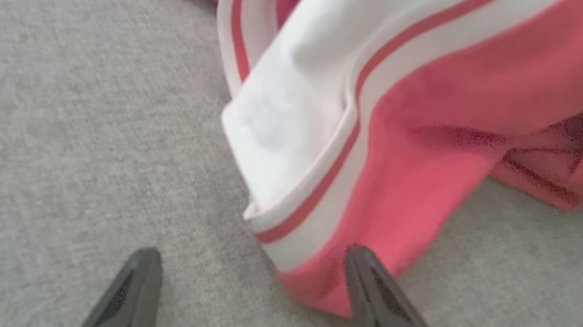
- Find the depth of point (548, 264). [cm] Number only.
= 16.6
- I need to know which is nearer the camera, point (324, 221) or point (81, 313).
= point (81, 313)
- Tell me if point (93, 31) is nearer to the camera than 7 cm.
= no
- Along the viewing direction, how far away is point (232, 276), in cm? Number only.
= 10.7
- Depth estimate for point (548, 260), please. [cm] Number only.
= 16.7
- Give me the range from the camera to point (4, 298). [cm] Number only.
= 8.0
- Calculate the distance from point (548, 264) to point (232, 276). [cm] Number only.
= 11.9
